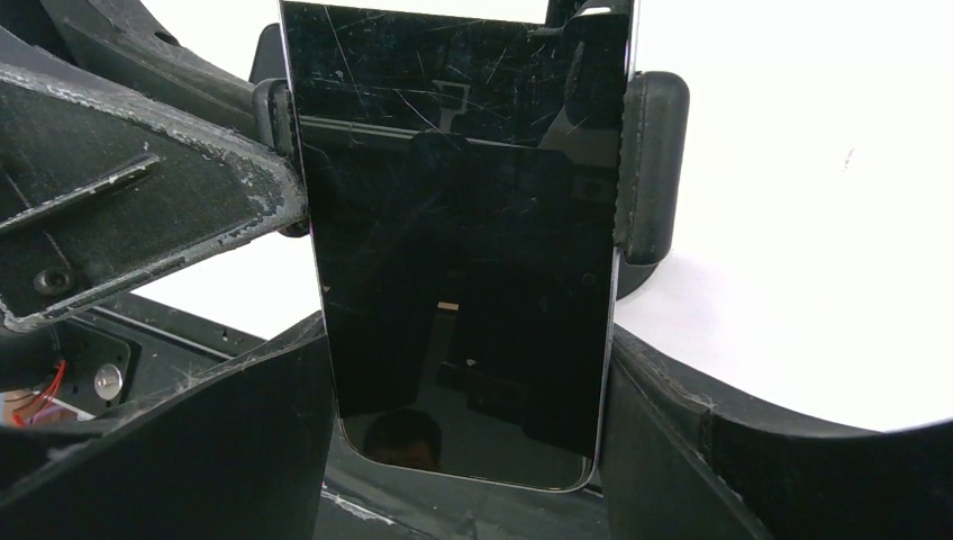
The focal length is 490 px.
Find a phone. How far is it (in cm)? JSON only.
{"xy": [457, 111], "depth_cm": 9.3}
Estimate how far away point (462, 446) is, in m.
0.124
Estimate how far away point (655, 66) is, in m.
0.313
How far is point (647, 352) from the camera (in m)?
0.113
